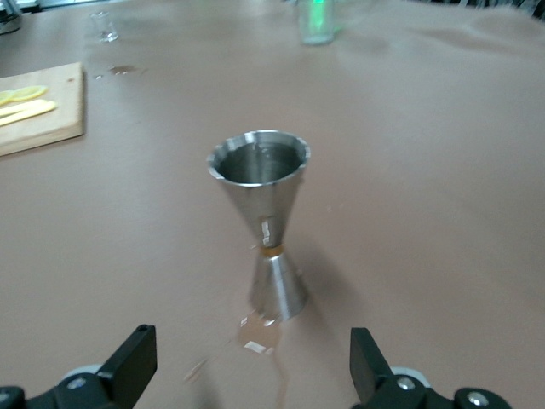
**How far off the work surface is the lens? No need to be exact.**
roughly 19 cm

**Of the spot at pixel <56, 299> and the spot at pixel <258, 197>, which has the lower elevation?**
the spot at pixel <56, 299>

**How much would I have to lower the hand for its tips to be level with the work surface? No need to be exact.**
roughly 4 cm

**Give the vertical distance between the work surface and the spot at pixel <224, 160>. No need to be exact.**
roughly 11 cm

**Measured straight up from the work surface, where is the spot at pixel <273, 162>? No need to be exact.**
roughly 10 cm

